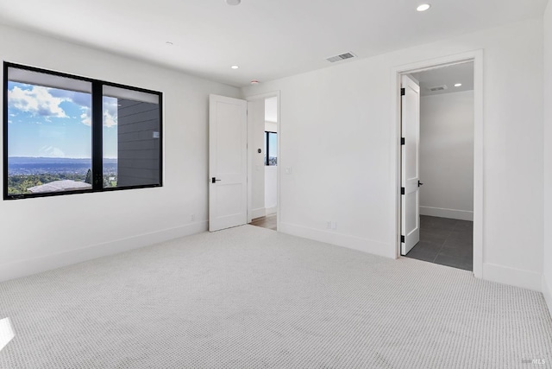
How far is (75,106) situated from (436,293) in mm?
4517

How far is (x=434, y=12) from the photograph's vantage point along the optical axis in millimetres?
2717

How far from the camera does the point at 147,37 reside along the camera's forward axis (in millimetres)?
3299

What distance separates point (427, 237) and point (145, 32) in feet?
16.0

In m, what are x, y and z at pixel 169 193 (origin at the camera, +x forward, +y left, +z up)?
(4.61, 1.67, -0.13)

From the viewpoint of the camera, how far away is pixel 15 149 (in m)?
3.16

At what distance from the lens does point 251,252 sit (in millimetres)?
3996

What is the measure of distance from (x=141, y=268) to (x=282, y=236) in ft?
7.15

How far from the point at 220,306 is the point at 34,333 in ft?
4.35

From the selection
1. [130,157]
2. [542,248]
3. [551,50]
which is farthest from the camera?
[130,157]

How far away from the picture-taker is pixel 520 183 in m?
2.92

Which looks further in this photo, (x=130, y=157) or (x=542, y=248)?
(x=130, y=157)

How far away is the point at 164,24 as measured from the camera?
299 centimetres

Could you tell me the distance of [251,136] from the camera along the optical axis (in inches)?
229

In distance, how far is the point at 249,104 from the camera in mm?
5715

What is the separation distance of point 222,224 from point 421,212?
15.0 ft

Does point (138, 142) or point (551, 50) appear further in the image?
point (138, 142)

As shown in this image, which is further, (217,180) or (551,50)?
(217,180)

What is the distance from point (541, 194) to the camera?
281 cm

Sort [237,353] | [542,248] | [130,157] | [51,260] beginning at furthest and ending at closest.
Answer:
[130,157] → [51,260] → [542,248] → [237,353]

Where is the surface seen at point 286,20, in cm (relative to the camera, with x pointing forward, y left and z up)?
(289, -11, 161)

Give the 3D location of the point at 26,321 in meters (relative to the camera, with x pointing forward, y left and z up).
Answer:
(2.27, 1.93, -1.06)

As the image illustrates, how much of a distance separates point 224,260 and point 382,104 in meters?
2.85
